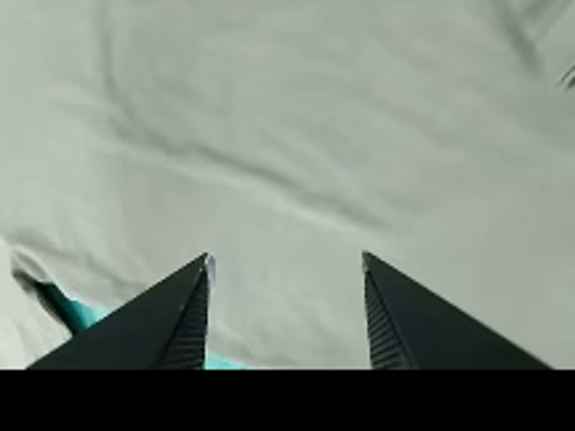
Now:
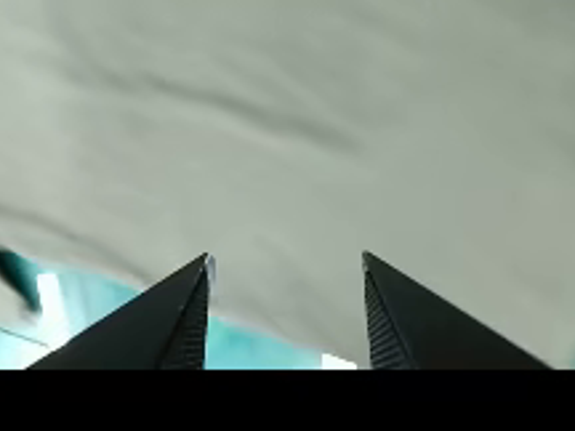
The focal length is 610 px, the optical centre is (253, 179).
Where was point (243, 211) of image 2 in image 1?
[288, 284]
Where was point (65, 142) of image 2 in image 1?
[128, 200]
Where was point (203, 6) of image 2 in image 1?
[272, 102]
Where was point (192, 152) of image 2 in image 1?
[247, 226]
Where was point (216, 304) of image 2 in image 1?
[253, 362]
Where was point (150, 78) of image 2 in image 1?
[215, 156]
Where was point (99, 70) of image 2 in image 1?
[169, 143]
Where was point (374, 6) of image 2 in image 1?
[428, 125]
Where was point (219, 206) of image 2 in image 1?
[266, 276]
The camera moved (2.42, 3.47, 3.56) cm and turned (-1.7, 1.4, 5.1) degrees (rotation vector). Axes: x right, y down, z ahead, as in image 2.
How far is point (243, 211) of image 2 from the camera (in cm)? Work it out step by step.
Match in image 1: (288, 284)
Lens distortion: small
Corrected for the turn = (288, 284) rotated by (1.7, -1.4, -5.1) degrees = (281, 263)
Parallax in y = 263 − 211 = 52 px
Pixels from centre = 263 − 179 = 84 px
Depth = (focal length × move down − pixels from centre × move ahead) ÷ parallax = (610 × 3.47 − 84 × 3.56) ÷ 52 = (2116.7 − 299.04) ÷ 52 = 1817.66 ÷ 52 = 35.0 cm
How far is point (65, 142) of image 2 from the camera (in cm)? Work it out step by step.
Match in image 1: (128, 200)
Lens distortion: small
Corrected for the turn = (128, 200) rotated by (1.7, -1.4, -5.1) degrees = (114, 194)
Parallax in y = 194 − 142 = 52 px
Pixels from centre = 194 − 179 = 15 px
Depth = (focal length × move down − pixels from centre × move ahead) ÷ parallax = (610 × 3.47 − 15 × 3.56) ÷ 52 = (2116.7 − 53.4) ÷ 52 = 2063.3 ÷ 52 = 39.7 cm
